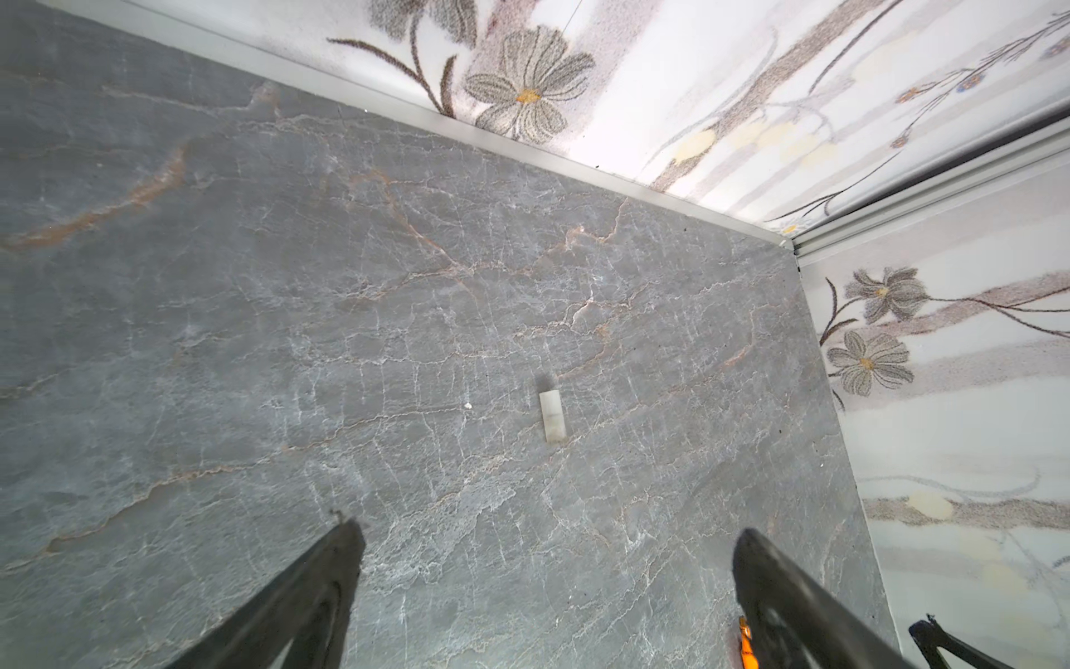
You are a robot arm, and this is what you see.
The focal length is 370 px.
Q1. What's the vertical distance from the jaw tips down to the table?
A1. 14.9 cm.

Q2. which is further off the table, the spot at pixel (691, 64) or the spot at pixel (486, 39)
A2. The spot at pixel (691, 64).

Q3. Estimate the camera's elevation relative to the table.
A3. 23.8 cm.

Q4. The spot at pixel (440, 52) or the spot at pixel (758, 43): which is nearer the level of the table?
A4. The spot at pixel (440, 52).

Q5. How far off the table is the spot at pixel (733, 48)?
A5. 13.0 cm.

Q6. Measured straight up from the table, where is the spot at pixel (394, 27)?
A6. 2.8 cm.

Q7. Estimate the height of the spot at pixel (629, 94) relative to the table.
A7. 6.1 cm.

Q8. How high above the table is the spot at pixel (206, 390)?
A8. 0.0 cm.

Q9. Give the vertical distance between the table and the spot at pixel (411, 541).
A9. 0.0 cm.

